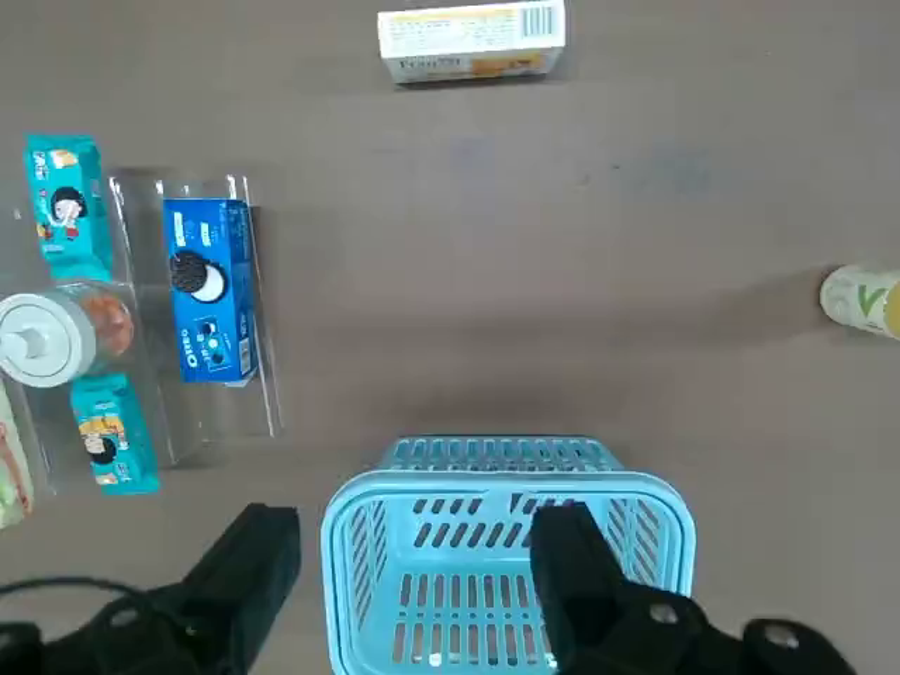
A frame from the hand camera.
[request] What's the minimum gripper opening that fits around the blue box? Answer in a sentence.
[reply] The width of the blue box is 75 millimeters.
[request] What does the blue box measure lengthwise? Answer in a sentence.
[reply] Physically, the blue box is about 174 millimeters in length.
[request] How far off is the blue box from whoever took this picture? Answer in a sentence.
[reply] From the lens, the blue box is about 515 millimeters away.
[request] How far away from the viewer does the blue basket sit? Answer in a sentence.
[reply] From the lens, the blue basket is about 578 millimeters away.
